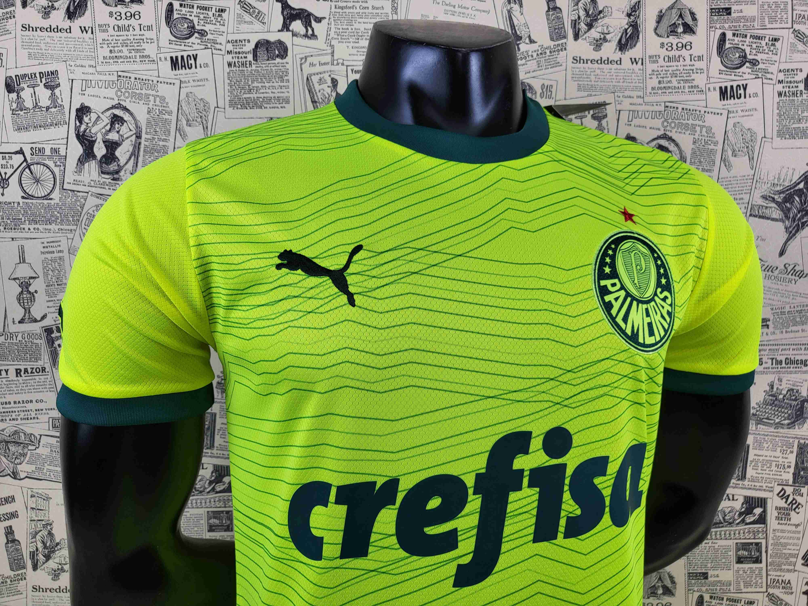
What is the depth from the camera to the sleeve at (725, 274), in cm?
56.1
